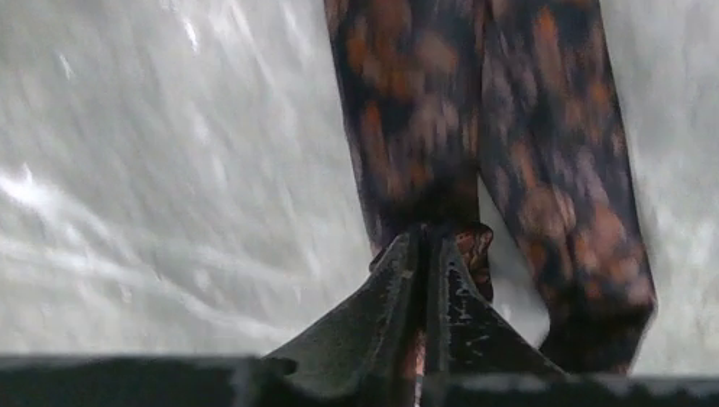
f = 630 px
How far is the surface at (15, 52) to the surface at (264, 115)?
6 cm

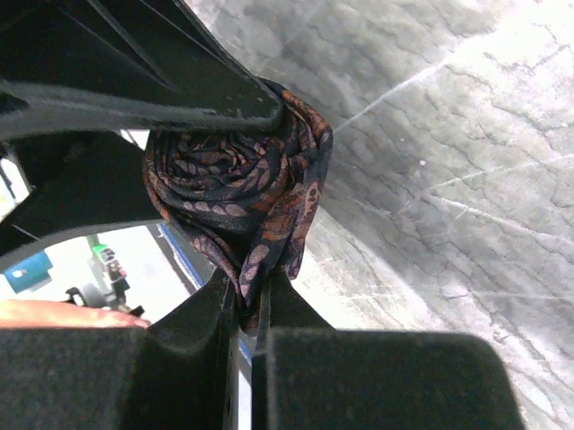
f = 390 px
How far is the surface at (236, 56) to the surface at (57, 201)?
11 cm

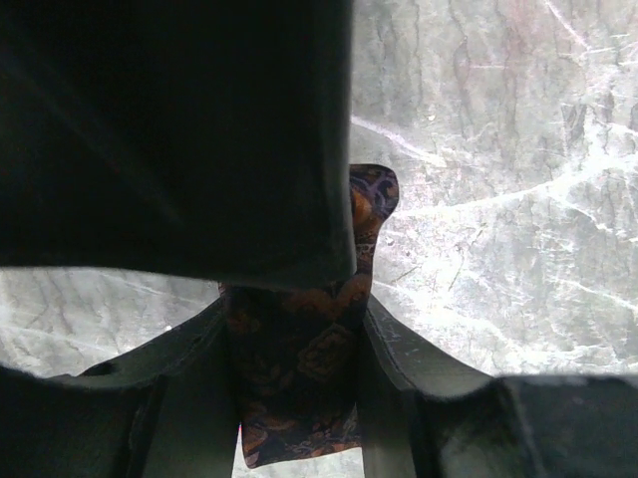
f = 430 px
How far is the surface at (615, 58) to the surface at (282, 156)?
15 cm

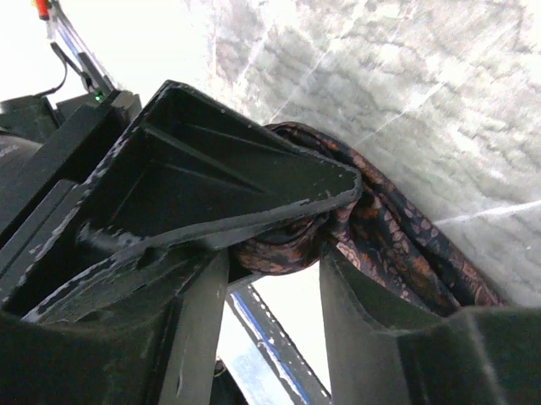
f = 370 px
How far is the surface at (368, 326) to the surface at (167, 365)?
4 cm

